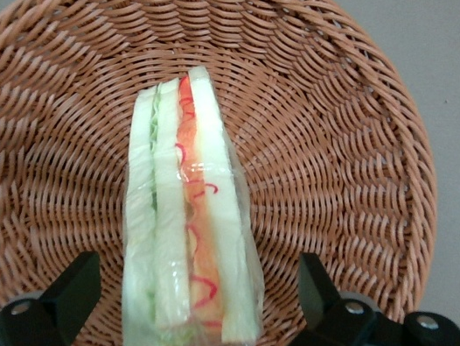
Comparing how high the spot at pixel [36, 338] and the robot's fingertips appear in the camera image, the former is lower.
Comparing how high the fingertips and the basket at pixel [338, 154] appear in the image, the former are lower.
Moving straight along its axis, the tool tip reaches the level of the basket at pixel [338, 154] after 0.071 m.
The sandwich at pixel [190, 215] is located 0.035 m from the end effector's fingertips.
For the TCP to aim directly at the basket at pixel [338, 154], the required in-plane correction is 0.088 m right and 0.038 m up.
